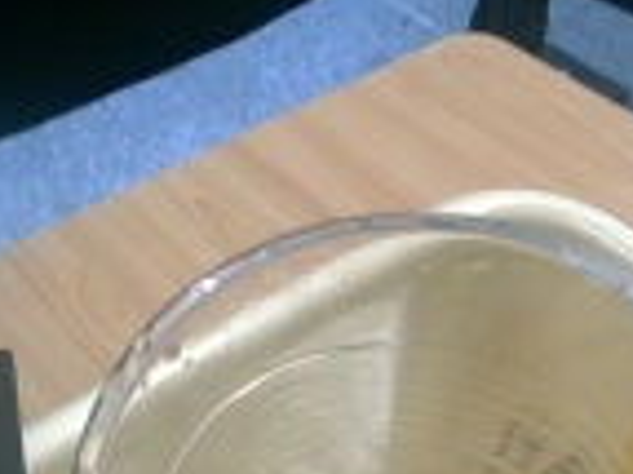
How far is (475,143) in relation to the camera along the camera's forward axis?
46.8cm

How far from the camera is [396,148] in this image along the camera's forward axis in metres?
0.465

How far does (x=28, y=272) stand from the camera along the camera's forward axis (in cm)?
40.1

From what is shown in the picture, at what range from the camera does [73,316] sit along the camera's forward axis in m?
0.382

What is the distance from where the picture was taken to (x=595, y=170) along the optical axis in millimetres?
453

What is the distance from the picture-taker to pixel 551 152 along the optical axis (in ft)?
1.518

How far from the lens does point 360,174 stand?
450mm

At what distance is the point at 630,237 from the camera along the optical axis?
202 millimetres

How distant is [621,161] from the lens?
18.07 inches
